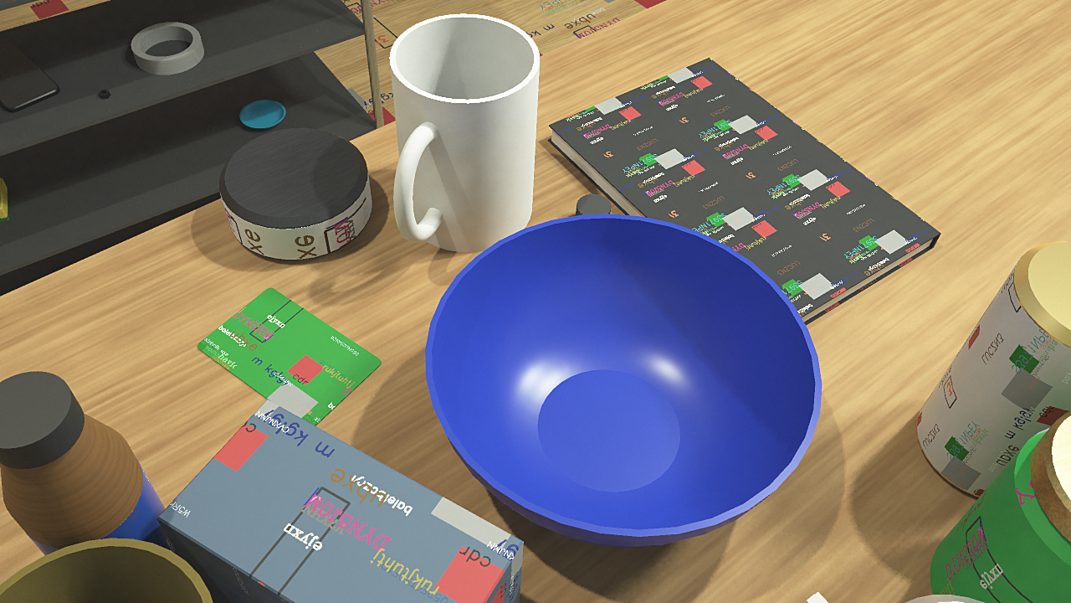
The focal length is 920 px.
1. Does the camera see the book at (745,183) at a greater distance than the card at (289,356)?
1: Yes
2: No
1: Yes
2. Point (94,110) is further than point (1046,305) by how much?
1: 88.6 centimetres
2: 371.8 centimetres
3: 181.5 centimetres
1: 88.6 centimetres
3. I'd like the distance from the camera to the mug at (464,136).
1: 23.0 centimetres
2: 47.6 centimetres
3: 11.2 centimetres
2: 47.6 centimetres
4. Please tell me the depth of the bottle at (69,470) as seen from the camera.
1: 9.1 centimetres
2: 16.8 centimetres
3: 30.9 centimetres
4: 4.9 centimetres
3: 30.9 centimetres
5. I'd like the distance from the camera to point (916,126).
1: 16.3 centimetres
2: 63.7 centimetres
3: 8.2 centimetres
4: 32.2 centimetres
2: 63.7 centimetres
